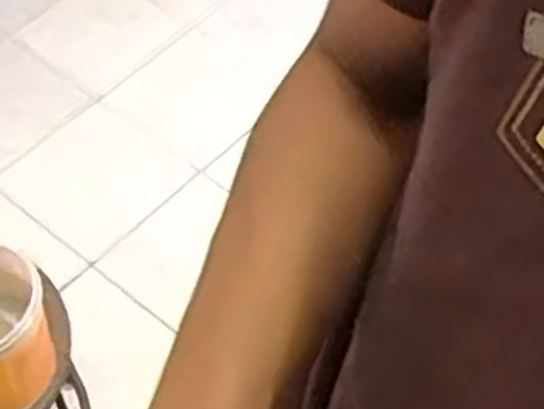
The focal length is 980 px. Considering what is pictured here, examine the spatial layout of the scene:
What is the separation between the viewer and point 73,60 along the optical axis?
2121 millimetres

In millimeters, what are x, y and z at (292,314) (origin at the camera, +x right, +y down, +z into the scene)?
(7, 41, 372)

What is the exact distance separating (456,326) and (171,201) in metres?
1.587

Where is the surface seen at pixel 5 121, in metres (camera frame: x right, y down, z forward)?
(-0.562, -0.175, 2.037)

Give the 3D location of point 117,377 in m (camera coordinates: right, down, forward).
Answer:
(-0.272, 0.305, 1.722)

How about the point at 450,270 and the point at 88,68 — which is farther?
the point at 88,68

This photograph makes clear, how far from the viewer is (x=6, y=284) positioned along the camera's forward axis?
1195mm

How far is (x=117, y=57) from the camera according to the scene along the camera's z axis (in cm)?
214.1

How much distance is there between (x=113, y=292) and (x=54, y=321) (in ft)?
2.070

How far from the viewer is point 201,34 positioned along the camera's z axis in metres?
2.250

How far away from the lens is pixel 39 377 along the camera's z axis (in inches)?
45.14

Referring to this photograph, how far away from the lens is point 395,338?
35.9 cm

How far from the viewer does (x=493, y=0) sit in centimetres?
26.9

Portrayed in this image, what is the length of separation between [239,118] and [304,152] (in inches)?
71.81

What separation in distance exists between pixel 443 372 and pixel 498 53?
122mm

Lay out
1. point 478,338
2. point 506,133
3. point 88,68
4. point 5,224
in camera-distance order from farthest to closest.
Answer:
point 88,68
point 5,224
point 478,338
point 506,133

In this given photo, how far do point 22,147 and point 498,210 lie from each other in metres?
1.801

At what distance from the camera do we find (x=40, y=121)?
2.040 meters

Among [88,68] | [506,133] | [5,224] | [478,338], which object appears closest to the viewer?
[506,133]

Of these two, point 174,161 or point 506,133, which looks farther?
point 174,161

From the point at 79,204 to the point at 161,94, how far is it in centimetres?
36.6

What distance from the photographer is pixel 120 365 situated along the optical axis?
5.749 ft
